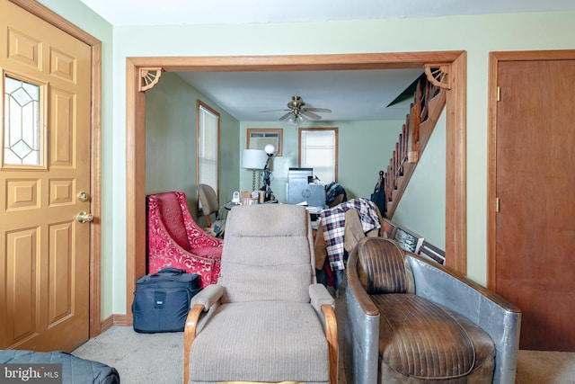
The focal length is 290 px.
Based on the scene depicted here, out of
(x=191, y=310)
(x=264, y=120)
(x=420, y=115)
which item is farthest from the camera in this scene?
(x=264, y=120)

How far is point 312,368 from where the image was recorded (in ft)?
4.12

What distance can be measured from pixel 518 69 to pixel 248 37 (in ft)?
6.37

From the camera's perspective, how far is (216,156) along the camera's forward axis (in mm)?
4648

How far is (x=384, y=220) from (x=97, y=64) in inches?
131

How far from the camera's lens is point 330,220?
106 inches

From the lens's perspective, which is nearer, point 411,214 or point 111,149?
point 111,149

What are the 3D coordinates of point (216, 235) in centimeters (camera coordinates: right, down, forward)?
(-78, 48, 321)

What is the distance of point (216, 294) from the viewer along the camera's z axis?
1652mm

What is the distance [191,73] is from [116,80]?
41.9 inches

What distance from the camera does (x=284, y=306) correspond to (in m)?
1.67

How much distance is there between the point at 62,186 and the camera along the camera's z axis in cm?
184

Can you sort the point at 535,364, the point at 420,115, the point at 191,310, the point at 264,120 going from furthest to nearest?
the point at 264,120 → the point at 420,115 → the point at 535,364 → the point at 191,310

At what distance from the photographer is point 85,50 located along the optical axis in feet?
6.59

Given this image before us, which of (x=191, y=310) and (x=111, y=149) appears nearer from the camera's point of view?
(x=191, y=310)

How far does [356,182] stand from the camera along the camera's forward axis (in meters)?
5.94

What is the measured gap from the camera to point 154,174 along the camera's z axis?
277 centimetres

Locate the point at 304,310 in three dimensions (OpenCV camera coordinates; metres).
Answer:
(0.09, 0.66, 1.61)

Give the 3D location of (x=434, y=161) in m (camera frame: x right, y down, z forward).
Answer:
(1.35, -0.28, 2.67)

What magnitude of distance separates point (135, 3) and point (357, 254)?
226 cm

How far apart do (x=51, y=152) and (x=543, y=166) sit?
10.5 ft

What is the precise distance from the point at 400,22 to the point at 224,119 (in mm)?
3461

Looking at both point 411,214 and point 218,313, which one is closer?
point 218,313
